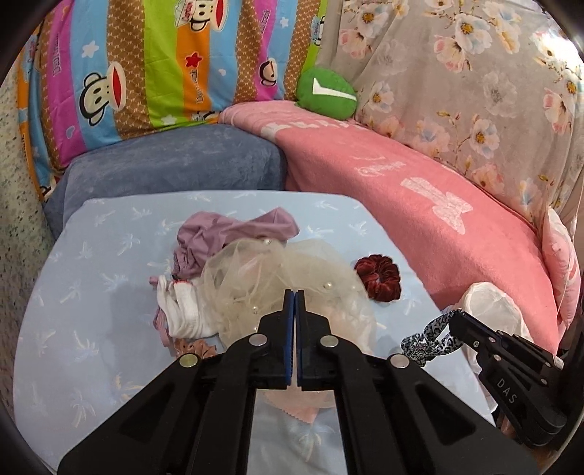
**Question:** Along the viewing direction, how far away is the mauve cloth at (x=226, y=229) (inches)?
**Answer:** 8.4 in

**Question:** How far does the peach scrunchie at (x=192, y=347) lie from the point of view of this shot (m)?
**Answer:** 0.193 m

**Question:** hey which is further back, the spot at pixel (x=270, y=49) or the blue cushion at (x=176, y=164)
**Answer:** the spot at pixel (x=270, y=49)

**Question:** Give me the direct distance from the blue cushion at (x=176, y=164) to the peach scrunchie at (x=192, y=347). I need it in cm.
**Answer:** 50.6 cm

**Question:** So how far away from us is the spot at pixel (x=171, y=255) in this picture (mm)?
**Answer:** 289 mm

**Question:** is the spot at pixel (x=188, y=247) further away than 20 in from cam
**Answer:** nope

